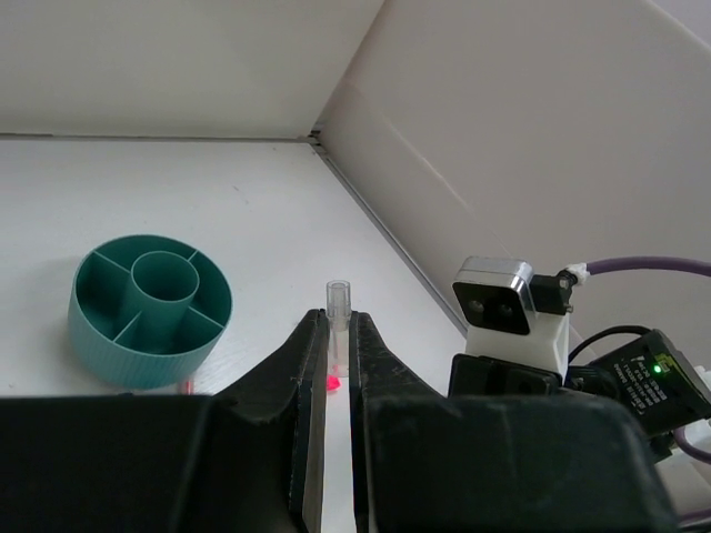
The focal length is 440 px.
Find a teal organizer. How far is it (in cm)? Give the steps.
Position in the image: (151, 302)
Endpoints: (72, 288), (219, 336)
Span in the image = √((219 − 72)² + (336 − 288)²) = 155 px
True span ≈ 14.4 cm
Depth = focal length × true span ÷ span in the image = 440 × 14.4 ÷ 155 = 40.9 cm
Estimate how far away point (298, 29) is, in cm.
72.9
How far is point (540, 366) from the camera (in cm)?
24.1
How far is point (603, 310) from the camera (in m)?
0.72
